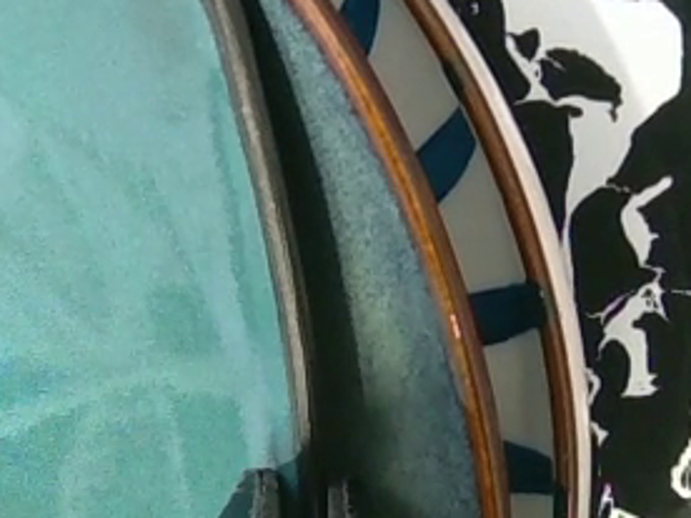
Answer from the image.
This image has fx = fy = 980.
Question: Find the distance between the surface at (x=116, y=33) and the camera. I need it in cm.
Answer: 13.8 cm

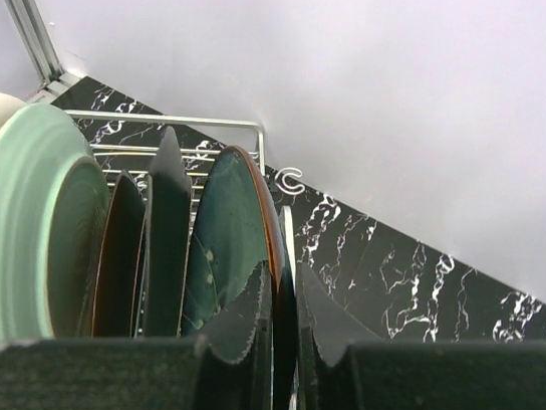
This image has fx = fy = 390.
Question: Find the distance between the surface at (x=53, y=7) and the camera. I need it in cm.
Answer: 64.6 cm

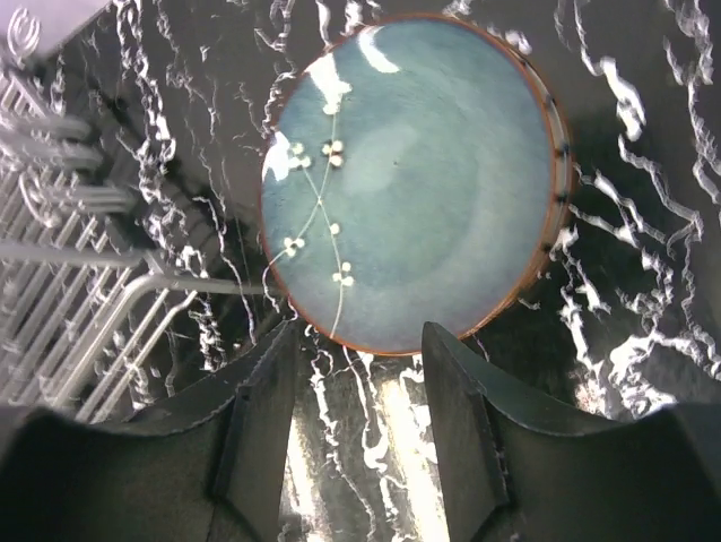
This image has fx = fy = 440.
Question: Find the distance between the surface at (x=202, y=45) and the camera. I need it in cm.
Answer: 42.8 cm

